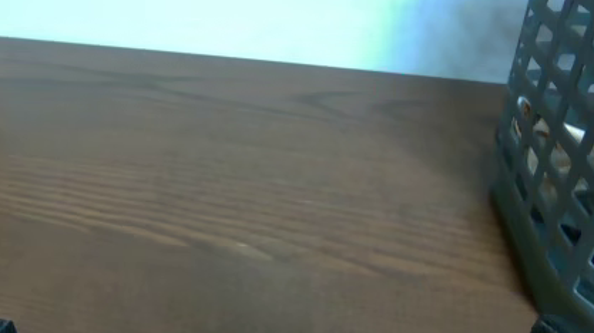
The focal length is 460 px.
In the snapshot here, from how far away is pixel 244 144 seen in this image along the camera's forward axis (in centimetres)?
44.9

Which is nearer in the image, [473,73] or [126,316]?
[126,316]

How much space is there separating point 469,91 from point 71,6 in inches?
20.53

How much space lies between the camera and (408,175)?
1.420 ft

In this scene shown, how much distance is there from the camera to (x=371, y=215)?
0.382 m

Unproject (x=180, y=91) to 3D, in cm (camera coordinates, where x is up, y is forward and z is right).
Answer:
(8.6, 52.7, -13.6)

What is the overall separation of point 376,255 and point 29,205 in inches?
10.82

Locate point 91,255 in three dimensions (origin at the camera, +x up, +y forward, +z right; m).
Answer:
(-0.064, 0.313, -0.147)

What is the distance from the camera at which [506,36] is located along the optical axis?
0.585 m

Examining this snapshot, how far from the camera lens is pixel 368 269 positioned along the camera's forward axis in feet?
1.093

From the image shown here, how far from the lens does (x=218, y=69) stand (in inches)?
23.00

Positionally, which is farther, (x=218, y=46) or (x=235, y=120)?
(x=218, y=46)

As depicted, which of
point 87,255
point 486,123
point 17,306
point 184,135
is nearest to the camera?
point 17,306

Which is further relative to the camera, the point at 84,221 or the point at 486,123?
the point at 486,123

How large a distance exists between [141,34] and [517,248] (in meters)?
0.507

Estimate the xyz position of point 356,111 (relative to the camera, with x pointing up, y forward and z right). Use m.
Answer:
(0.060, 0.523, 0.063)

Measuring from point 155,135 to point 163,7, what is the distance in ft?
0.747

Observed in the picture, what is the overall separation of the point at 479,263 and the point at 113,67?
0.465 meters

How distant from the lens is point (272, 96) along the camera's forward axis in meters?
0.535

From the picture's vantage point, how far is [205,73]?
570 millimetres

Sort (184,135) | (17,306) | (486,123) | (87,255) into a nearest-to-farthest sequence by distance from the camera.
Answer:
(17,306) < (87,255) < (184,135) < (486,123)

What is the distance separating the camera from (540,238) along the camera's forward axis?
31.9cm

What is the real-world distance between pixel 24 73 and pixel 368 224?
45.1 centimetres
